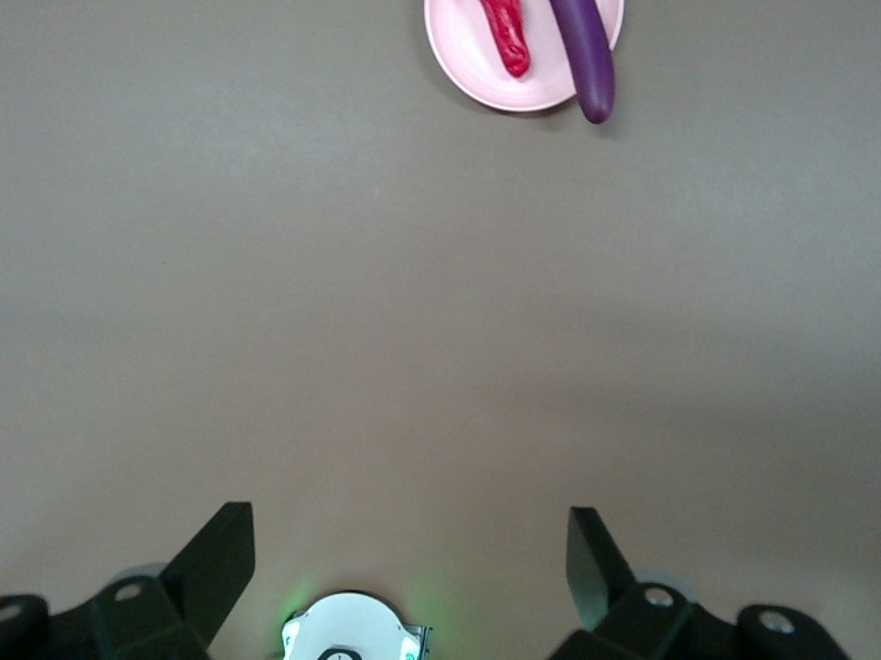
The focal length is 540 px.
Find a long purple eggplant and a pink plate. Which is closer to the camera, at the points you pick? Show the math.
Long purple eggplant: pixel (580, 21), depth ≈ 49.7 cm
Pink plate: pixel (457, 26), depth ≈ 55.6 cm
Comparison: 49.7 < 55.6
Answer: long purple eggplant
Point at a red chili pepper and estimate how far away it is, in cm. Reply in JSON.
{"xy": [518, 55], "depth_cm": 54.0}
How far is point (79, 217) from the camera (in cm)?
61.5
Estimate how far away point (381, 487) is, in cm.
68.0
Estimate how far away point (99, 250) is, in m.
0.623
